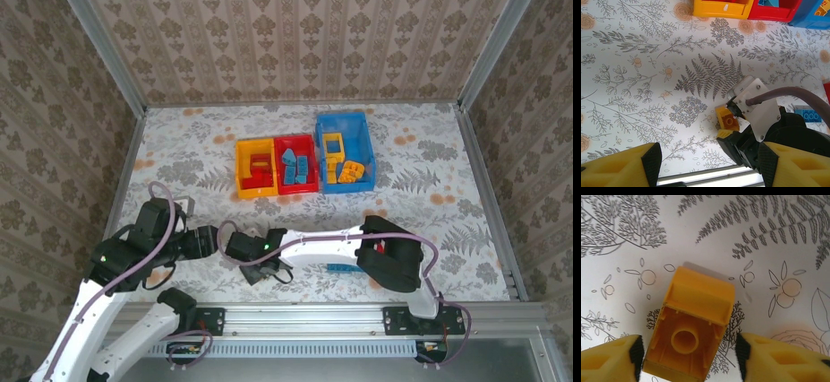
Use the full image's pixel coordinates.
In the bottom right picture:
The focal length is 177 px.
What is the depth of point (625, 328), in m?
0.109
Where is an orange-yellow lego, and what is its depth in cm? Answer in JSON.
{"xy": [692, 321], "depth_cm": 8.8}
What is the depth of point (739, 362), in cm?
8.7
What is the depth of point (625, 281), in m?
0.105
